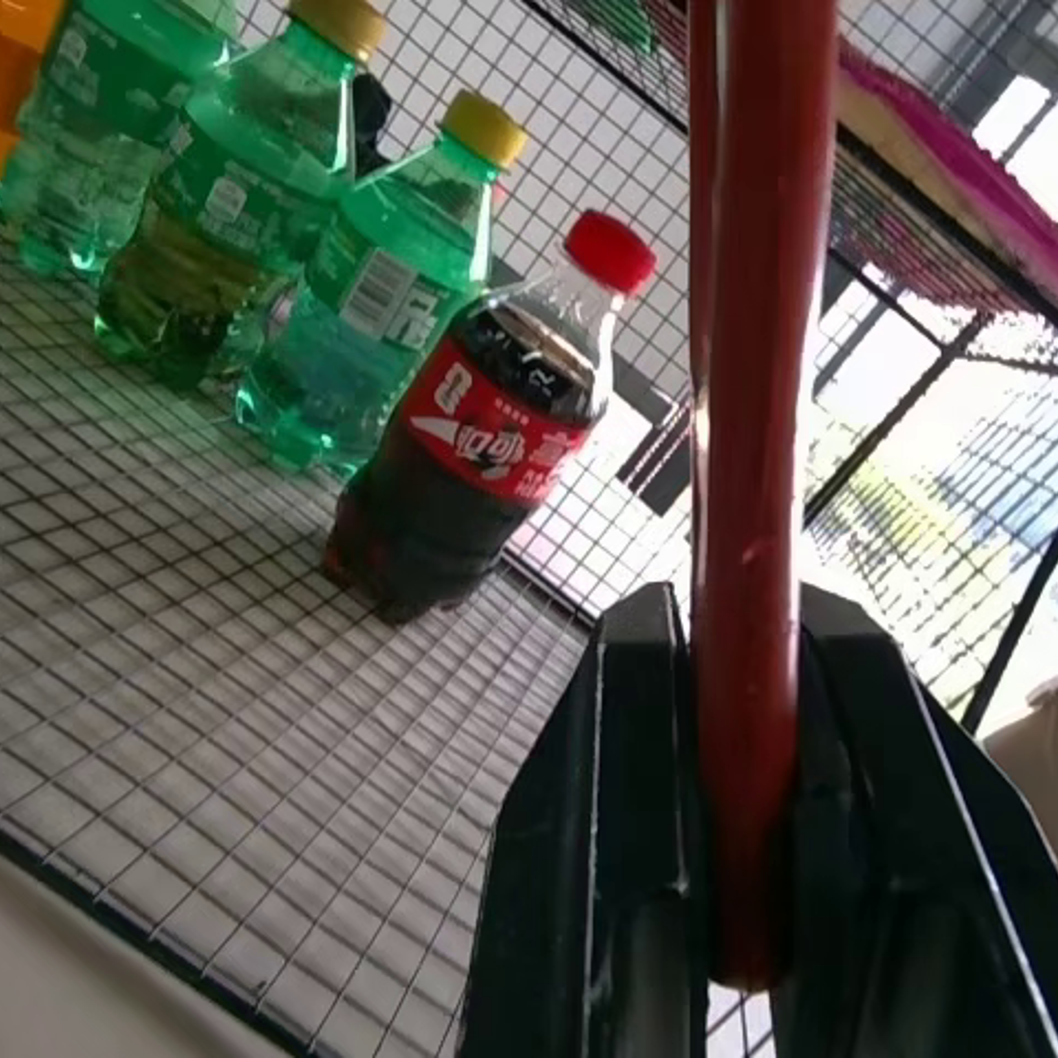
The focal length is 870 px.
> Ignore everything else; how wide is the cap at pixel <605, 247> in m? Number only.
0.02
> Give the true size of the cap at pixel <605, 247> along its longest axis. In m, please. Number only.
0.03
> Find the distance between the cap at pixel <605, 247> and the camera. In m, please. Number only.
0.27
